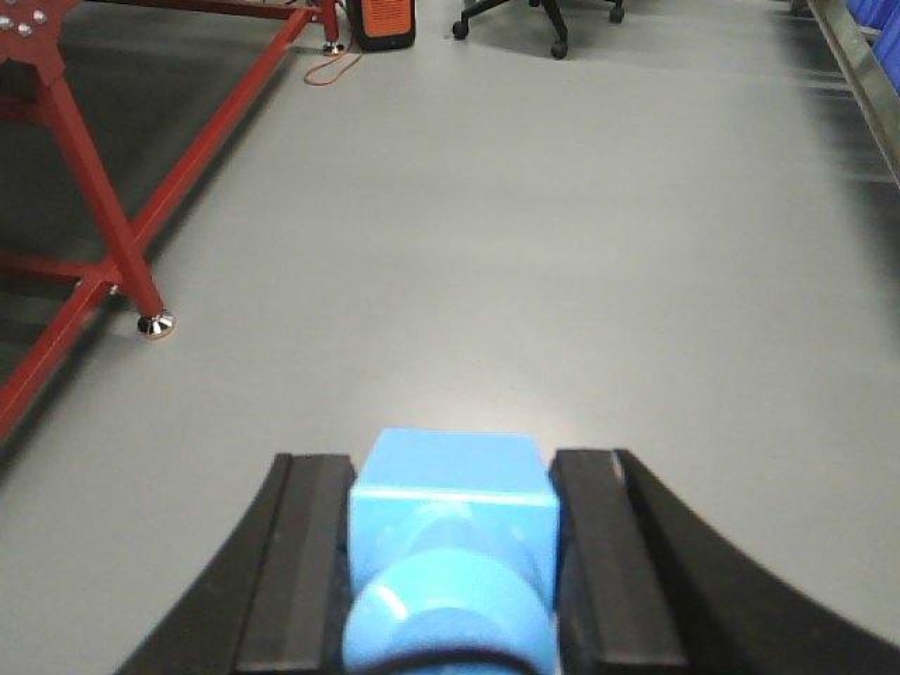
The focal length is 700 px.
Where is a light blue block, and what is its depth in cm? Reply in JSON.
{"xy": [450, 506], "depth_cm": 10.5}
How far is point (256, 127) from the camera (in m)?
2.189
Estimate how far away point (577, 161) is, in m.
2.083
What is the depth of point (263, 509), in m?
0.109
